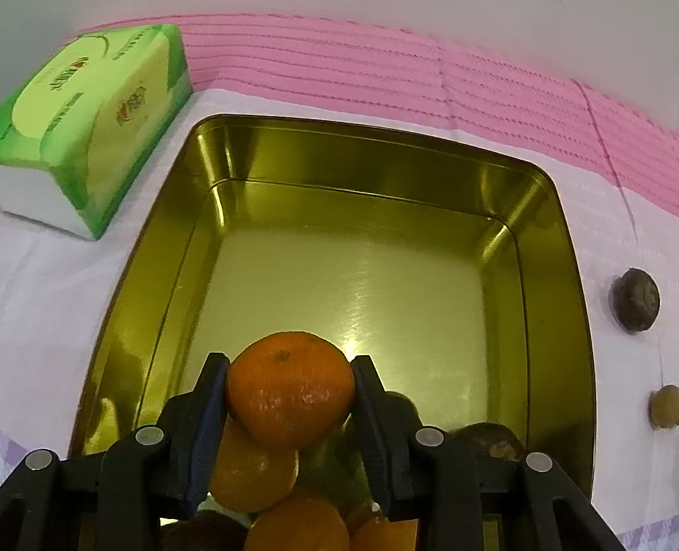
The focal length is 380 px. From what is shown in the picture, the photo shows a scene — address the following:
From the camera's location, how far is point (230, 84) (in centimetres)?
24.0

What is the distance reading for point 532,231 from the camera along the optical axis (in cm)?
17.8

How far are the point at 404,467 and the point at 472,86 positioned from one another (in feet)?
0.953

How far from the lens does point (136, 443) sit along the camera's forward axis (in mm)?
67

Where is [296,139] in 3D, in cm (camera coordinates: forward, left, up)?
(17.0, 1.9, 6.4)

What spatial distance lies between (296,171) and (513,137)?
0.168m

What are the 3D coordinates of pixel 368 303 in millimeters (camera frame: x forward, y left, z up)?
(174, -13, -13)

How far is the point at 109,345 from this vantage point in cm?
10.8

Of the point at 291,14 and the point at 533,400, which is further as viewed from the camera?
the point at 291,14

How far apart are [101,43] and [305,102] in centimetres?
14.3

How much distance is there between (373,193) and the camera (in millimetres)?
199

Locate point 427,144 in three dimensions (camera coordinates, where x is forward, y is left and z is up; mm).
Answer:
(166, -42, 60)

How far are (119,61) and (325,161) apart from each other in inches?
5.18

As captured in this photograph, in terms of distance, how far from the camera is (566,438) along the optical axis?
121 millimetres

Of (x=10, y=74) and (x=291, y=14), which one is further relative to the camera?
(x=10, y=74)

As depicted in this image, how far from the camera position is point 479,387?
16.1 centimetres

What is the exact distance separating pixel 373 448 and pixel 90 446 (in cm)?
9.1

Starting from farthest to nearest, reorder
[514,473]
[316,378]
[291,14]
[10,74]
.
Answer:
[10,74] → [291,14] → [316,378] → [514,473]

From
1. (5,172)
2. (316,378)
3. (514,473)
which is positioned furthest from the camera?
(5,172)

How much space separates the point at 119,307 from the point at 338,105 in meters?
0.194

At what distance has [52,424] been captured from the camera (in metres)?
0.126

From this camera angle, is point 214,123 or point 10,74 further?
point 10,74

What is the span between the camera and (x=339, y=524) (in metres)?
0.109
